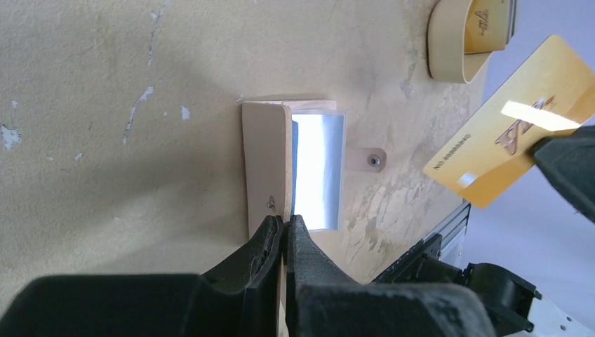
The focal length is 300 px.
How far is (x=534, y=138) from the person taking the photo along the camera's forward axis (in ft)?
0.53

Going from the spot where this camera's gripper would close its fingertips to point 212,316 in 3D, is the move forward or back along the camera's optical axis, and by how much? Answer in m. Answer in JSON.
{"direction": "back", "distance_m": 0.110}

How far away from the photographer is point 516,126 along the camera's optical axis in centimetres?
15.6

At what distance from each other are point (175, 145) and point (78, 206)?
0.171 ft

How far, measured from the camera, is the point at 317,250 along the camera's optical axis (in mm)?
97

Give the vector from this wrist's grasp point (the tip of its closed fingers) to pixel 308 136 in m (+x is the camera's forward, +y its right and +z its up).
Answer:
(0.052, 0.012, 0.048)

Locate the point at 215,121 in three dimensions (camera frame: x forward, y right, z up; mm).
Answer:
(177, -51, 29)

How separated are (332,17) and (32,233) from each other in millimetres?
225

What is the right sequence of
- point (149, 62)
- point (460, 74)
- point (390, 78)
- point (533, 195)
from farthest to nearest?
1. point (533, 195)
2. point (460, 74)
3. point (390, 78)
4. point (149, 62)

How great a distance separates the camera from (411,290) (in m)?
0.03

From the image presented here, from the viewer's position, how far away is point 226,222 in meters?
0.20

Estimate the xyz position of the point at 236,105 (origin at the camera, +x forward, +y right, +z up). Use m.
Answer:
(0.185, -0.041, 0.040)

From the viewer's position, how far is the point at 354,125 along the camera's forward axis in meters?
0.29

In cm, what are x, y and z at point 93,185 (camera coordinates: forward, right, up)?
(13.8, -9.6, -0.7)

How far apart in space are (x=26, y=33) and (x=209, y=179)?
0.334 feet

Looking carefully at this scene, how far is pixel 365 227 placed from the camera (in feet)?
1.14

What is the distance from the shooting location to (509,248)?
0.65 metres

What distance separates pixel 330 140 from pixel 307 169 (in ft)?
0.09

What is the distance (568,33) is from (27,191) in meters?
0.74

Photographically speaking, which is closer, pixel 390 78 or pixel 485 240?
pixel 390 78

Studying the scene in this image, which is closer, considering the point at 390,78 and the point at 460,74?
the point at 390,78

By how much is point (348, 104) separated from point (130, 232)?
197 millimetres

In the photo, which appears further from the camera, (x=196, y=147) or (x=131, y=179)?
(x=196, y=147)

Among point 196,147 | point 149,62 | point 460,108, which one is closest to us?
point 149,62

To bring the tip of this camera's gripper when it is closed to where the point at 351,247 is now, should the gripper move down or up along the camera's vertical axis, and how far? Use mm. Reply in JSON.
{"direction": "down", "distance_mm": 59}

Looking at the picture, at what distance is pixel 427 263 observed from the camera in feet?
1.55

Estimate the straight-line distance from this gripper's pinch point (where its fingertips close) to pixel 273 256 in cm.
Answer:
5.7
